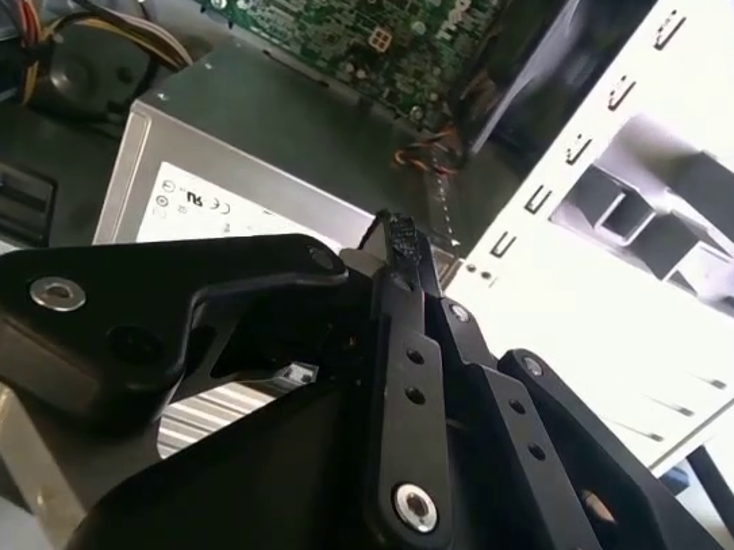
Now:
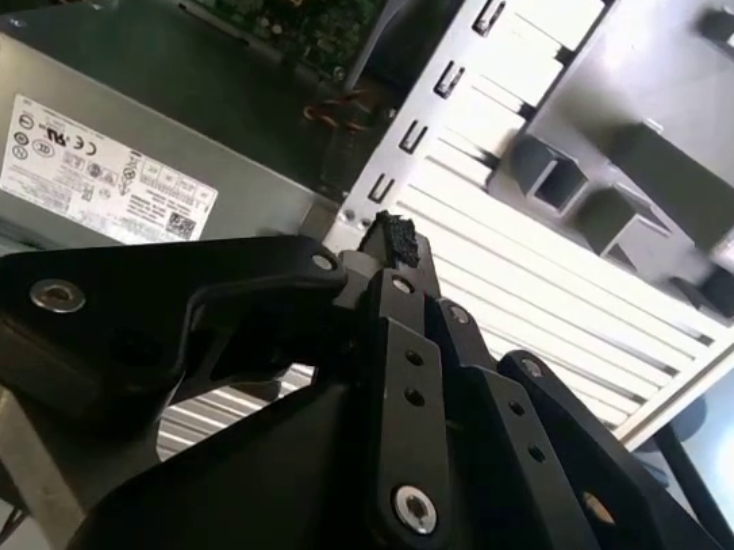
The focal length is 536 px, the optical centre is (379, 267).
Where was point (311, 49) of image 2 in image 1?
[390, 90]
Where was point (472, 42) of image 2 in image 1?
[601, 116]
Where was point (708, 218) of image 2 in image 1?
out of view
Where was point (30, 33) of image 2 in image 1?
[172, 104]
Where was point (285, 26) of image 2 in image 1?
[367, 70]
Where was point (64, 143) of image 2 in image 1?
[201, 204]
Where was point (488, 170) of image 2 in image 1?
hidden
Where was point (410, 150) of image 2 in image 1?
[533, 211]
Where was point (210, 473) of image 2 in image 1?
on the gripper
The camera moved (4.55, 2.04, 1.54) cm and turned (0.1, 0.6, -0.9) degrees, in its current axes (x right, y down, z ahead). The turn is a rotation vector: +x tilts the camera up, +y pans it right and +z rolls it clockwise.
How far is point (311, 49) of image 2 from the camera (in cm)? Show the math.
Match in image 1: (390, 90)
Lens distortion: small
With the camera's turn undone = (390, 90) rotated by (-0.1, -0.6, 0.9) degrees = (387, 91)
Disparity in x = 387 - 311 = 76 px
Pixels from centre = 387 - 379 = 8 px
Depth = (focal length * move right - pixels from centre * move ahead) / disparity = (536 * 4.55 - 8 * 1.54) / 76 = (2438.8 - 12.32) / 76 = 2426.48 / 76 = 31.9 cm
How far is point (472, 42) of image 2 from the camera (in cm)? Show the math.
Match in image 1: (601, 116)
Lens distortion: small
With the camera's turn undone = (601, 116) rotated by (-0.1, -0.6, 0.9) degrees = (597, 121)
Disparity in x = 597 - 472 = 125 px
Pixels from centre = 597 - 379 = 218 px
Depth = (focal length * move right - pixels from centre * move ahead) / disparity = (536 * 4.55 - 218 * 1.54) / 125 = (2438.8 - 335.72) / 125 = 2103.08 / 125 = 16.8 cm
